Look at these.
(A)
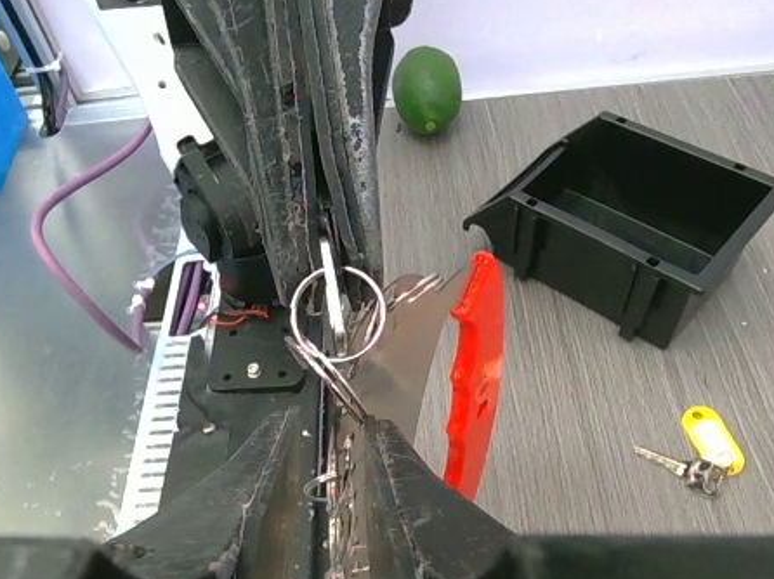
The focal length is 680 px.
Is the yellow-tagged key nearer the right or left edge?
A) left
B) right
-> B)
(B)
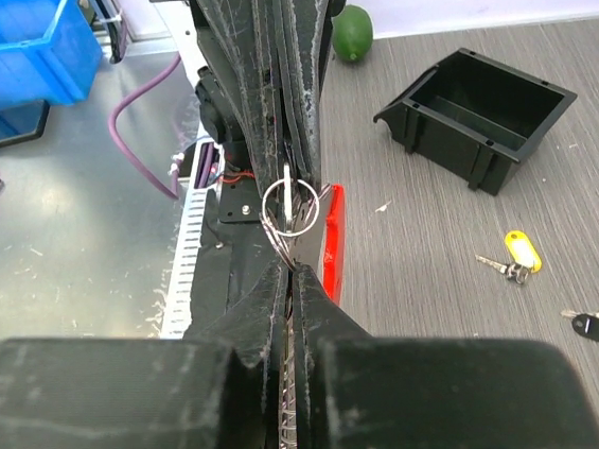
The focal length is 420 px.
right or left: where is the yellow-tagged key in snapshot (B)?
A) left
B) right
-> B)
